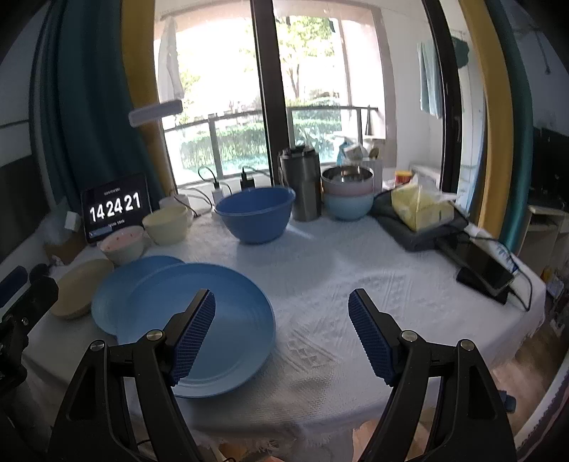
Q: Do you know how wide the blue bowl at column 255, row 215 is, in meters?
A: 0.13 m.
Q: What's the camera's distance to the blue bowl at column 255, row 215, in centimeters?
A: 37 cm.
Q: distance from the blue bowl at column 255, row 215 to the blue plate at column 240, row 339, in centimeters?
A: 21 cm.
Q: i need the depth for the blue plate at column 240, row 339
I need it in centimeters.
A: 23 cm.
